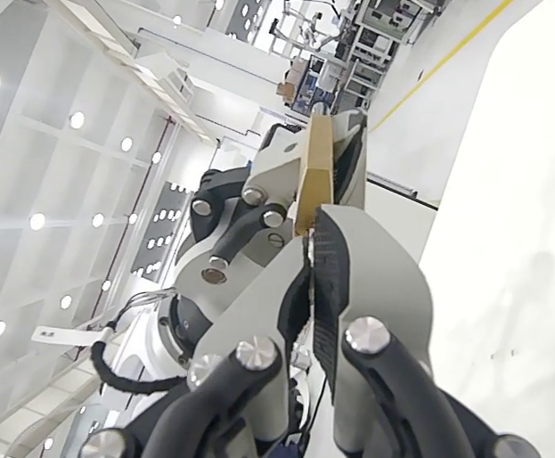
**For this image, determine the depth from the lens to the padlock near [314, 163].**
Close to 13.7 cm.

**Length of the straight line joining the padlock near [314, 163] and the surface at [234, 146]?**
approx 640.7 cm

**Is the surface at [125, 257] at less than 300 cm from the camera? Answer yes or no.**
no

